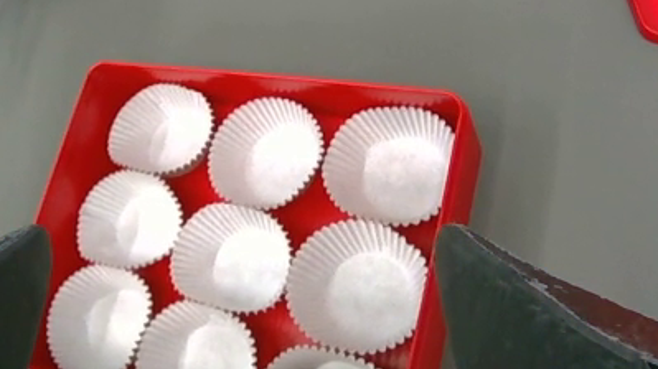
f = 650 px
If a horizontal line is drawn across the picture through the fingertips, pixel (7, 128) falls above it.
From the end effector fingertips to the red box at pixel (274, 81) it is 24 centimetres.
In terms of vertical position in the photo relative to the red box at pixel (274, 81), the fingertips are further down.
